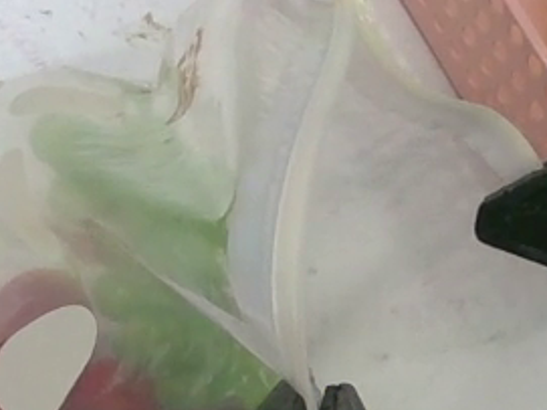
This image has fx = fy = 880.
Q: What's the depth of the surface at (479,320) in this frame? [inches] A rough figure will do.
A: 16in
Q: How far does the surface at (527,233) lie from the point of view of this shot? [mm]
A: 246mm
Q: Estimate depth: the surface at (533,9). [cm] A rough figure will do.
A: 44cm
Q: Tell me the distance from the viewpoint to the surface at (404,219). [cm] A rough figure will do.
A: 40cm
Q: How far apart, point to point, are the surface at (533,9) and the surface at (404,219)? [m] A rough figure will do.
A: 0.13m
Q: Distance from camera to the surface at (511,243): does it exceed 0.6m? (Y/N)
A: N
